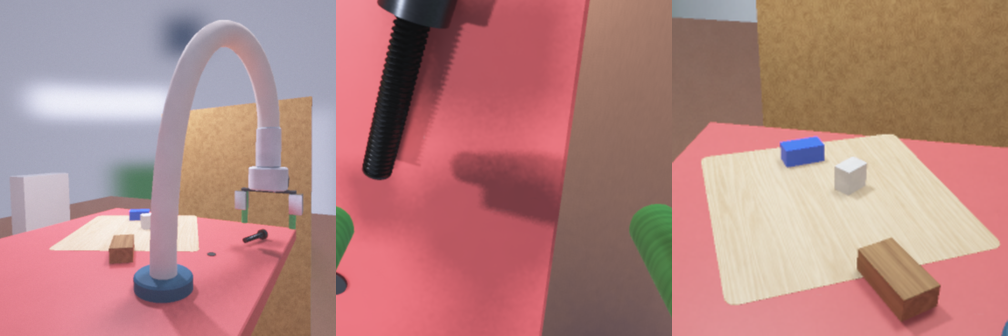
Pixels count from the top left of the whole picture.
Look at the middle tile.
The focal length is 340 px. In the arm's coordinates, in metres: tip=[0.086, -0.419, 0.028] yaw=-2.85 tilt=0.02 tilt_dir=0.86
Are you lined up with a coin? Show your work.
Coin: pixel (337, 285)
Going straight down, the gripper lands at: (491, 144)
Offset right in the image ≈ -0.083 m
Offset up in the image ≈ -0.087 m
Image right, in the arm's axes = (cos(yaw), sin(yaw)) = (cos(-2.85), sin(-2.85)) = (-0.958, -0.287)
Image up, in the arm's axes = (-sin(yaw), cos(yaw)) = (0.287, -0.958)
Move = offset right × image right + offset up × image up = -0.083 × (-0.958, -0.287) + (-0.087) × (0.287, -0.958) = (0.055, 0.107) m
Goal = tip + move = (0.086, -0.419) + (0.055, 0.107) = (0.141, -0.312) m
Distance to move = √(0.055² + 0.107²) = 0.120 m
Lined up (within 0.02 m)? 0.120 ≥ 0.02, so no
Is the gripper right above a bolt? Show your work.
Bolt: pixel (403, 55)
Going straight down, the gripper lands at: (491, 144)
Offset right in the image ≈ -0.027 m
Offset up in the image ≈ 0.042 m
Image right, in the arm's axes = (cos(yaw), sin(yaw)) = (cos(-2.85), sin(-2.85)) = (-0.958, -0.287)
Image up, in the arm's axes = (-sin(yaw), cos(yaw)) = (0.287, -0.958)
Move = offset right × image right + offset up × image up = -0.027 × (-0.958, -0.287) + 0.042 × (0.287, -0.958) = (0.038, -0.032) m
Goal = tip + move = (0.086, -0.419) + (0.038, -0.032) = (0.124, -0.451) m
Distance to move = √(0.038² + (-0.032)²) = 0.050 m
Lined up (within 0.02 m)? 0.050 ≥ 0.02, so no
